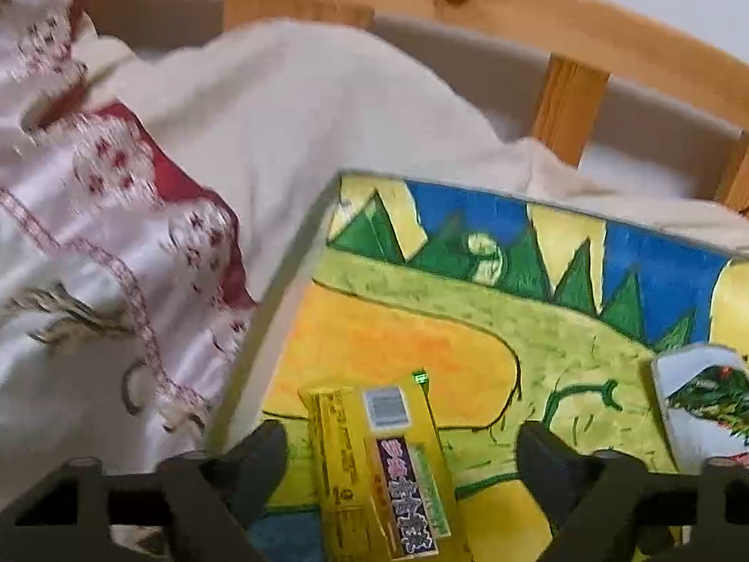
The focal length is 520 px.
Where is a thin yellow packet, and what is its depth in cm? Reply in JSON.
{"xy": [384, 487], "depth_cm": 18.9}
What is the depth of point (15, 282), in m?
0.17
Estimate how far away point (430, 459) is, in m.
0.20
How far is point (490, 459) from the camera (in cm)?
21.7
